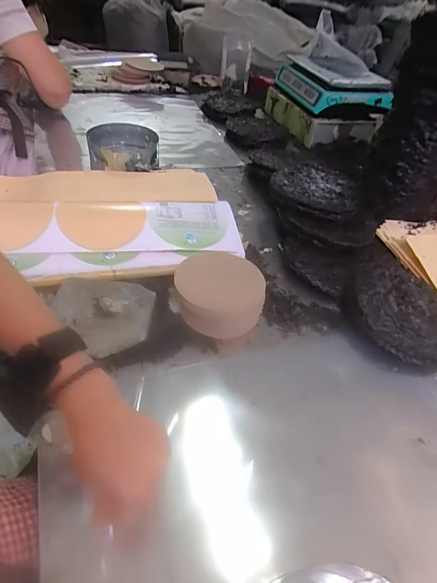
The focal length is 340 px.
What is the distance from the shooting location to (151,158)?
2.868 feet

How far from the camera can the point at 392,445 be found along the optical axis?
17.46 inches

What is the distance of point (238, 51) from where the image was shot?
1.275 m

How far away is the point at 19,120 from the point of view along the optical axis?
0.905 m

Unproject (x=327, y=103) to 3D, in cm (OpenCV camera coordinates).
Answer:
(32.6, -56.3, 101.1)

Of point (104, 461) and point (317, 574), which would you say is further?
point (317, 574)

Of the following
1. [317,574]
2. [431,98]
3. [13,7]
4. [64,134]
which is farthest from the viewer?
[64,134]

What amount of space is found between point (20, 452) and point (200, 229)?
1.650 feet

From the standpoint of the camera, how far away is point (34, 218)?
571 mm

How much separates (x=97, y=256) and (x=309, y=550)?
19.95 inches

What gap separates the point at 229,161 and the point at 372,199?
0.410 m

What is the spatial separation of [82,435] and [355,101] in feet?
3.792

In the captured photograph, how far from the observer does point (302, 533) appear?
374 mm

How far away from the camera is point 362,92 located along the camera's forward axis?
3.366 feet

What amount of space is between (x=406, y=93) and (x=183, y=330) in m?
0.678

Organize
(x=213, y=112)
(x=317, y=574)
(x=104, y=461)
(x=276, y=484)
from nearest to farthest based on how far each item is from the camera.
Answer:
(x=104, y=461), (x=317, y=574), (x=276, y=484), (x=213, y=112)

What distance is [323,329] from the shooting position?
57.9 cm

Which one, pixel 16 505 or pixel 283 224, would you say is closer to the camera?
pixel 16 505

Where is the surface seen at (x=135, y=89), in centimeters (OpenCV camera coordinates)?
(-30.9, -75.5, 126.2)

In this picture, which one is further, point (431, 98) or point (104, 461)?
point (431, 98)

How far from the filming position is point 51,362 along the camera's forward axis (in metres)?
0.277

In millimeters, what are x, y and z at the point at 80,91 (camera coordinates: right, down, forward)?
(-481, -692, 1173)

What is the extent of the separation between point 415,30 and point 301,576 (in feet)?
3.012
